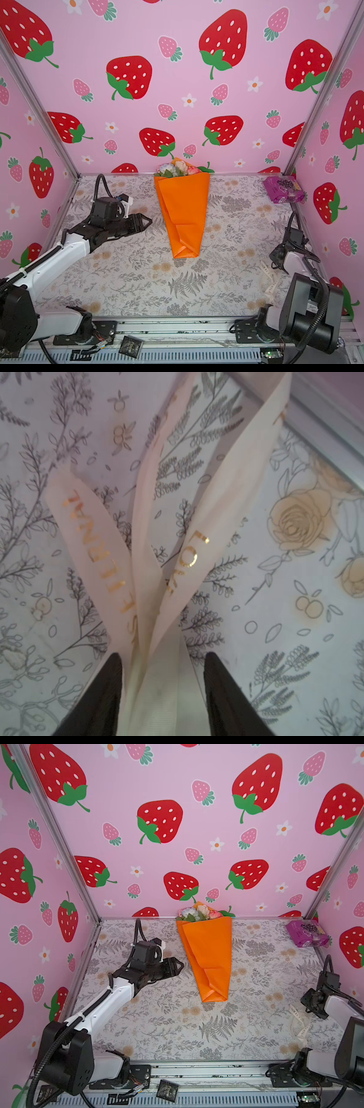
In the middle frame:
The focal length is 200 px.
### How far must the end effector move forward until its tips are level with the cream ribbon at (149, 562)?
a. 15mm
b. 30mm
b

